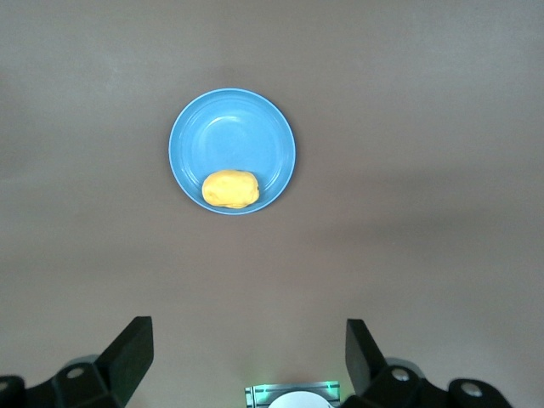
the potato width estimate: 5.8 cm
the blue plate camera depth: 52.6 cm
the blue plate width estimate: 19.8 cm
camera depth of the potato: 50.4 cm
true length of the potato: 8.7 cm
